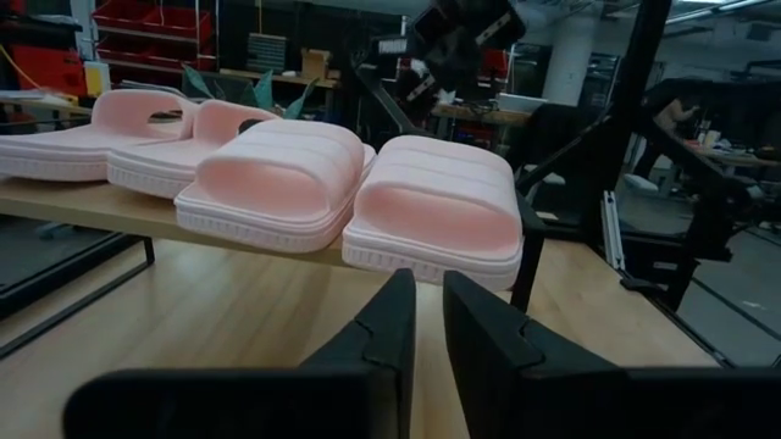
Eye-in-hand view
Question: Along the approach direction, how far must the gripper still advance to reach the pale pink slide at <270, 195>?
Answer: Approximately 12.6 centimetres.

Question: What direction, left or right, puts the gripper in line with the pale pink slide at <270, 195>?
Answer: Left.

